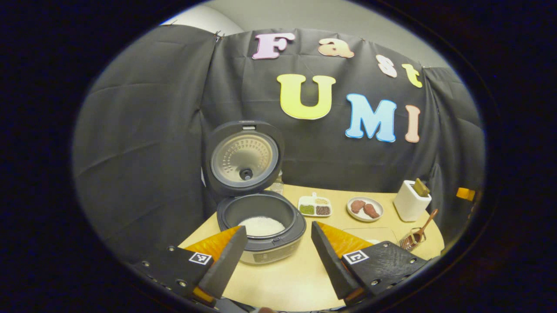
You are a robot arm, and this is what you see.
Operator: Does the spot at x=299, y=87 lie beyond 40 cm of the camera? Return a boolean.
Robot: true
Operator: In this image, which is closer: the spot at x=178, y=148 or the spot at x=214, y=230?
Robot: The nearer to the camera, of the spot at x=178, y=148 and the spot at x=214, y=230, is the spot at x=214, y=230.
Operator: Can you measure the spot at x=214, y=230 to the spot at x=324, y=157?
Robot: The distance from the spot at x=214, y=230 to the spot at x=324, y=157 is 75 cm.
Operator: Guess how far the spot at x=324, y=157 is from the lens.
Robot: The photo places the spot at x=324, y=157 at a depth of 84 cm.
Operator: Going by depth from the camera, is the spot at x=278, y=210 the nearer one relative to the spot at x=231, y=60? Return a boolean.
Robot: true
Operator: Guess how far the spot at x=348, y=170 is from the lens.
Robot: The estimated depth of the spot at x=348, y=170 from the camera is 83 cm.
